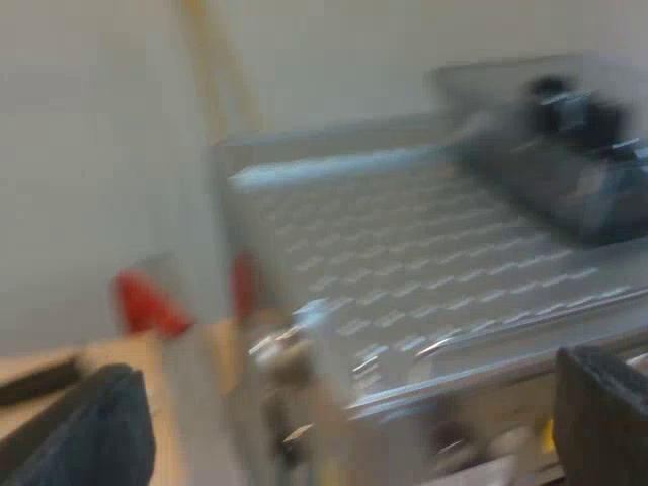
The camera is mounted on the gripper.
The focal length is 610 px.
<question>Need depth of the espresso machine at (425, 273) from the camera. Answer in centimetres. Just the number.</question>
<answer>30</answer>
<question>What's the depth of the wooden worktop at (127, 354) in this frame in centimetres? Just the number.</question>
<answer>70</answer>
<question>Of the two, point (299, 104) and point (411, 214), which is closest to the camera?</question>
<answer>point (411, 214)</answer>
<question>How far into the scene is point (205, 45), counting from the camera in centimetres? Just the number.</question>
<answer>56</answer>
